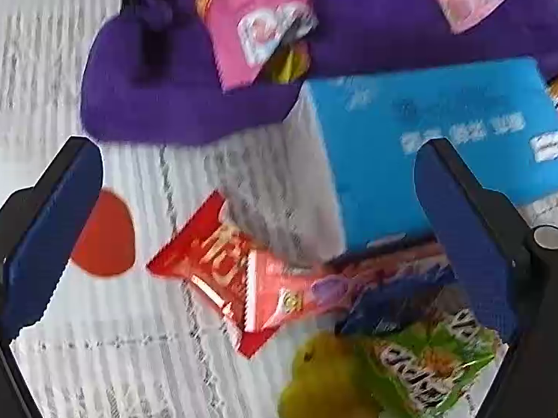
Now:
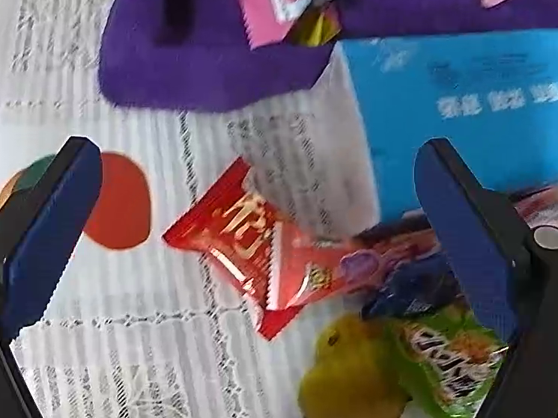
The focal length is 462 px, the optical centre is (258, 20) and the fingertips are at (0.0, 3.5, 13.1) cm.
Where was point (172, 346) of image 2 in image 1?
[159, 366]
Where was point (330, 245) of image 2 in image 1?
[302, 271]
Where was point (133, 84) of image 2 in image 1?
[113, 123]
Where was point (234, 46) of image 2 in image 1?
[208, 87]
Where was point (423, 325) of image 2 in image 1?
[391, 342]
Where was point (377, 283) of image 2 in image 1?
[347, 305]
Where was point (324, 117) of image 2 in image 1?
[295, 152]
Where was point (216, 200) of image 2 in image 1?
[195, 230]
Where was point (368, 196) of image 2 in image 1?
[334, 227]
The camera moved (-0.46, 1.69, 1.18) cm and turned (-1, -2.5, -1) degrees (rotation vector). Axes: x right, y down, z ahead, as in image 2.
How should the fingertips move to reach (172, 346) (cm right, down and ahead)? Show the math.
In image 1: (159, 366)
Lens distortion: too large to triangulate
Estimated depth ≈ 16.6 cm
Right of the camera ≈ -3.9 cm
Down from the camera ≈ 14.6 cm
From the fingertips = (right, down, depth) - fingertips = (-3.9, 14.6, 16.6) - (0.0, 3.5, 13.1) = (-3.9, 11.1, 3.5) cm
Between the fingers? no
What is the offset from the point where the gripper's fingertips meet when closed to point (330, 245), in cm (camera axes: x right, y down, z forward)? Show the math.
In image 1: (302, 271)
Lens distortion: too large to triangulate
Estimated depth ≈ 17.7 cm
Right of the camera ≈ 3.0 cm
Down from the camera ≈ 9.5 cm
From the fingertips = (right, down, depth) - fingertips = (3.0, 9.5, 17.7) - (0.0, 3.5, 13.1) = (3.0, 6.0, 4.6) cm
Between the fingers? no
